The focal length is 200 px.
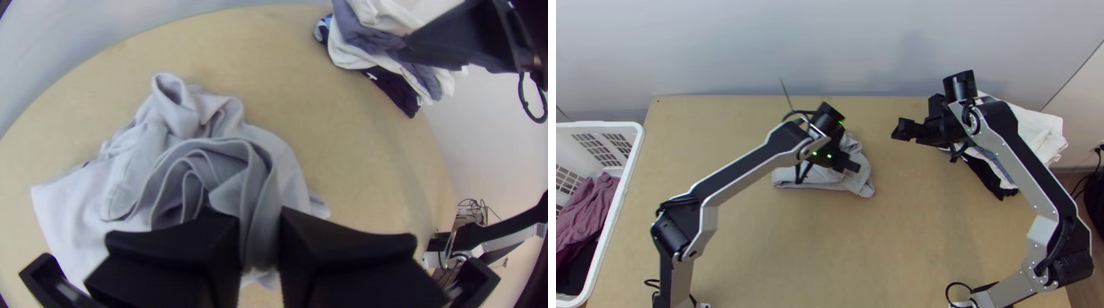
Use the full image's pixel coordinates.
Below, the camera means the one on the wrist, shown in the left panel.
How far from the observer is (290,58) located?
302 mm

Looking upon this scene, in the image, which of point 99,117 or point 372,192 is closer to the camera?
point 99,117

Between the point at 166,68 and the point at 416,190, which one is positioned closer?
the point at 166,68

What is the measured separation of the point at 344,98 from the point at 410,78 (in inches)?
6.91

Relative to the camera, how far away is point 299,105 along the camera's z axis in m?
0.277

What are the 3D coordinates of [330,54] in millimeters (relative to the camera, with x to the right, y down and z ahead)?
(132, -196, 318)

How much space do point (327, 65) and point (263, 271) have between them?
1.160 ft

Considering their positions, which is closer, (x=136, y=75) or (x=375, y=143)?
(x=136, y=75)

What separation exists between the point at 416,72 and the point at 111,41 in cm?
57.6

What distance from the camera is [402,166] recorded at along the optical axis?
0.317 metres

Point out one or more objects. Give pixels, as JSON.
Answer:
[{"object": "t-shirt", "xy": [136, 171]}]

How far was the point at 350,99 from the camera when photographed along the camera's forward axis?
315mm

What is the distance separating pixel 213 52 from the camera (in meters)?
0.264

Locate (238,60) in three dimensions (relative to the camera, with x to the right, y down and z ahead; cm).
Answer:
(-3.2, -14.7, 27.2)

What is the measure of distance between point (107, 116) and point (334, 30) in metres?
0.397

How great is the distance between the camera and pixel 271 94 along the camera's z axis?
0.885 feet

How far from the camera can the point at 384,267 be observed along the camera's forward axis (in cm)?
3.8

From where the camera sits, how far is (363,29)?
0.247 metres
